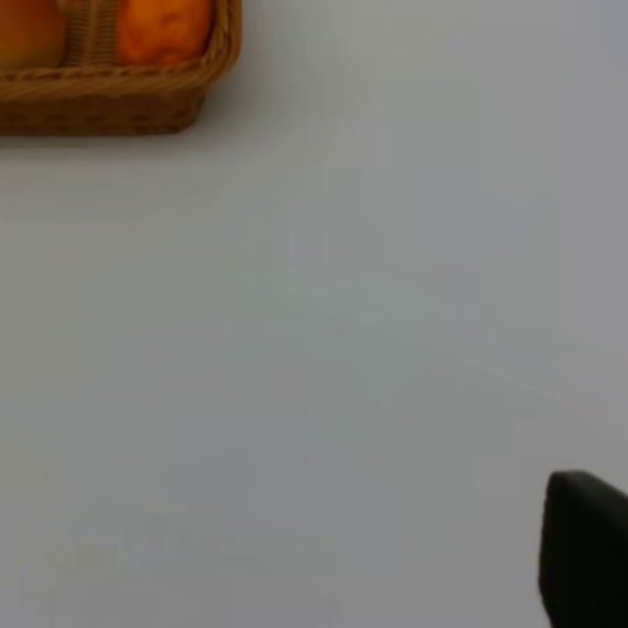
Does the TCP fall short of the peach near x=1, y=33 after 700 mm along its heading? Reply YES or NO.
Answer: NO.
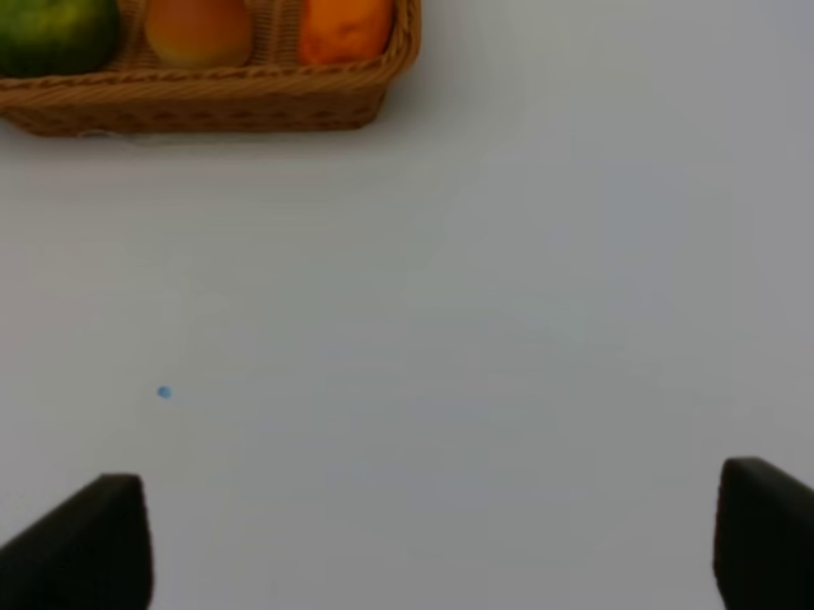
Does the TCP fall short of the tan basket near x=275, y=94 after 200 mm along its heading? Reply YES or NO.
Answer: YES.
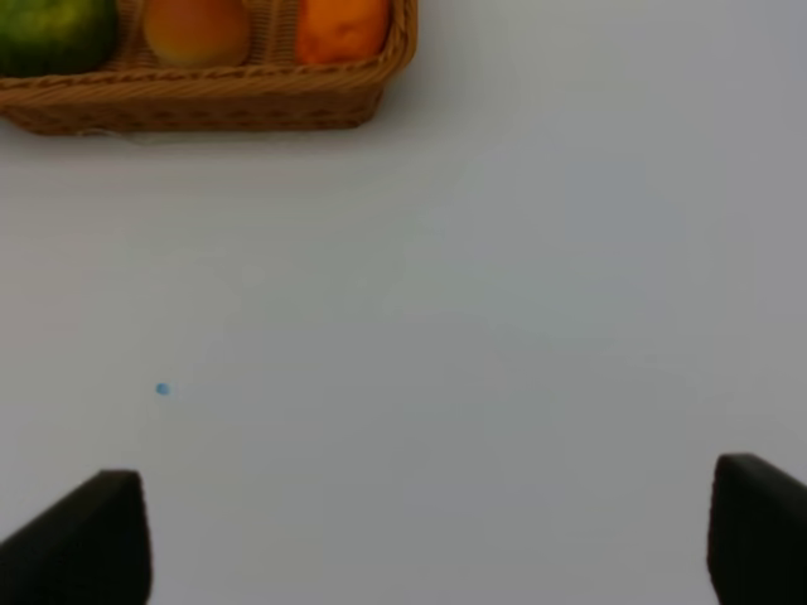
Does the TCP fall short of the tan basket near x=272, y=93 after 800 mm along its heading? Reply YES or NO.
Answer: NO.
